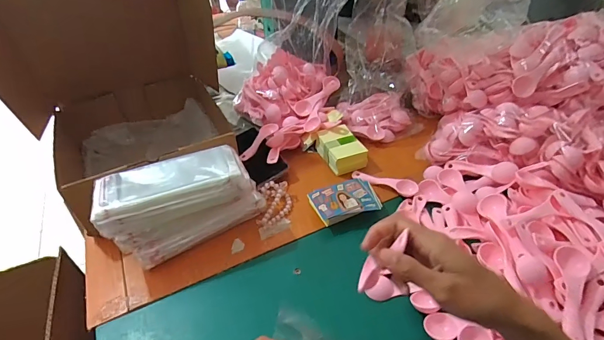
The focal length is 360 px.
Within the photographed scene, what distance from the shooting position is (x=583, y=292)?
393 millimetres

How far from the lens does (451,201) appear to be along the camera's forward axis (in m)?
0.541

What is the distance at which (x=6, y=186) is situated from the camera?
1935 mm

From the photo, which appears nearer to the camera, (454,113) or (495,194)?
(495,194)

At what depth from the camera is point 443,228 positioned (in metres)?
0.516

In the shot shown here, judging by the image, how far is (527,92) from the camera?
23.66 inches

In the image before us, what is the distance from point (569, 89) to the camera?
57.0 cm

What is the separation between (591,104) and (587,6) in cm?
92.5

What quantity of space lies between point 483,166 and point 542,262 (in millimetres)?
199

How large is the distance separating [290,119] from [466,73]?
1.086ft

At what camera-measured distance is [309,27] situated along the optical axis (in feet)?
2.301

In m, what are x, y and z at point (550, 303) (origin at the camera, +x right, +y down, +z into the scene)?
(0.283, 0.152, 0.404)

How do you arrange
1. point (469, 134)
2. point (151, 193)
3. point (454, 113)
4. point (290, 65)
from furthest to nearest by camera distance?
point (290, 65) → point (454, 113) → point (469, 134) → point (151, 193)

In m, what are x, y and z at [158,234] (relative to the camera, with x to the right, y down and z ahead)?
(-0.195, 0.087, 0.481)

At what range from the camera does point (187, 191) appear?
46.8cm

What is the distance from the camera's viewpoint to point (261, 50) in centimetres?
78.2

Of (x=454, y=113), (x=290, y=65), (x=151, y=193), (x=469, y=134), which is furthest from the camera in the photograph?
(x=290, y=65)

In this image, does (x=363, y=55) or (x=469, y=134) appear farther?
(x=363, y=55)

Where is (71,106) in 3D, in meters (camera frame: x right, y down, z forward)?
(-0.439, -0.122, 0.678)

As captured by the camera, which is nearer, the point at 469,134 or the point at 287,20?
the point at 469,134

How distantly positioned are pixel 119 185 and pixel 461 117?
58.1 centimetres

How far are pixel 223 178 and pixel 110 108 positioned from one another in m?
0.400

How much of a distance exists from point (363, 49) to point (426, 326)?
1.716ft
